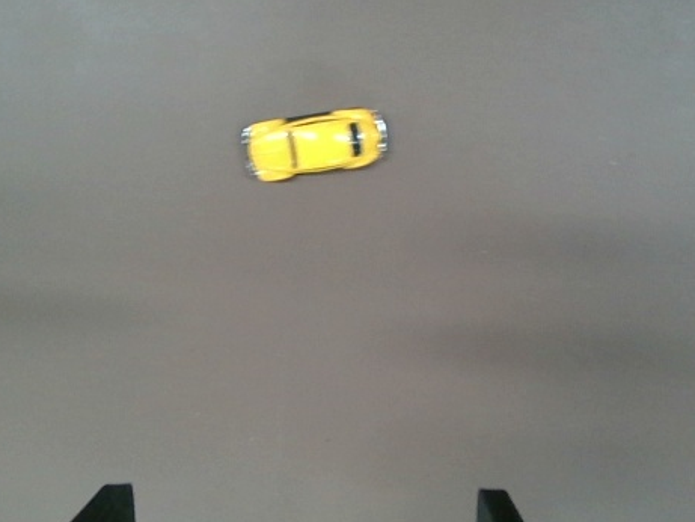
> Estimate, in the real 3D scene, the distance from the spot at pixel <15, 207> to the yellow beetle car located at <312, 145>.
27.0cm
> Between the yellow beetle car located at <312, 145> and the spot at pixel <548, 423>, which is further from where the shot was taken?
The spot at pixel <548, 423>
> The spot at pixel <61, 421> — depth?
56.2cm
